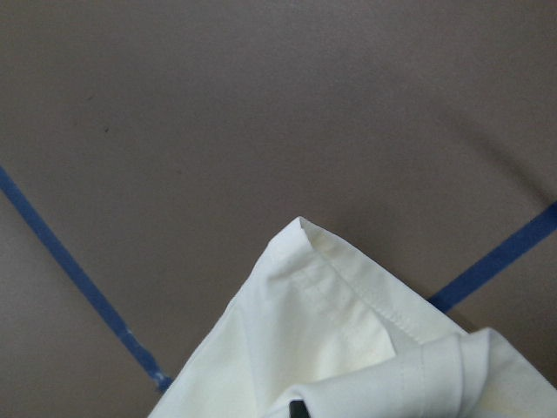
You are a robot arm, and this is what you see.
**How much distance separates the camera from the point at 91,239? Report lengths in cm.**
That's 23.8 centimetres.

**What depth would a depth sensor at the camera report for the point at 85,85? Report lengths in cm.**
Maybe 23.4 centimetres.

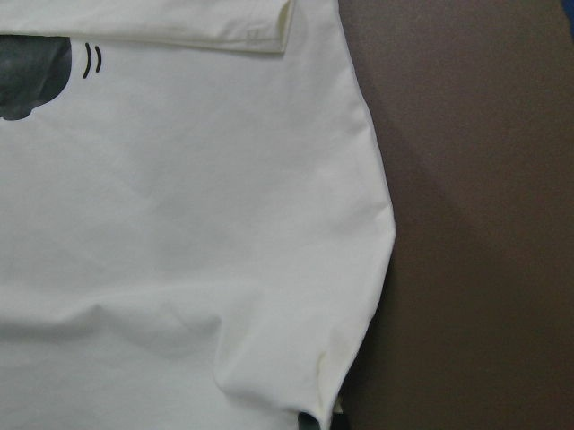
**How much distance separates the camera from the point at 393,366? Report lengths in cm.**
That's 22.5 centimetres.

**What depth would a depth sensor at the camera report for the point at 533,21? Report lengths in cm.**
Maybe 20.8 centimetres.

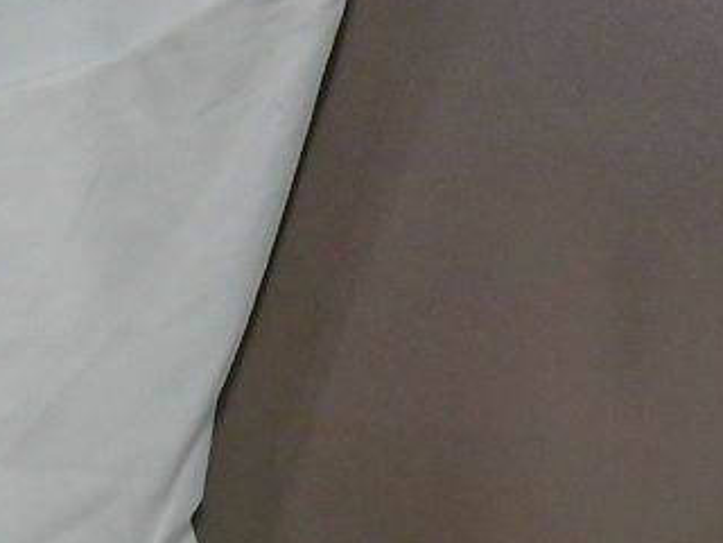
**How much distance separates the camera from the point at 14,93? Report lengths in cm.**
That's 30.6 centimetres.

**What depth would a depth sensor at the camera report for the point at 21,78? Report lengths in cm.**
Maybe 30.6 centimetres.

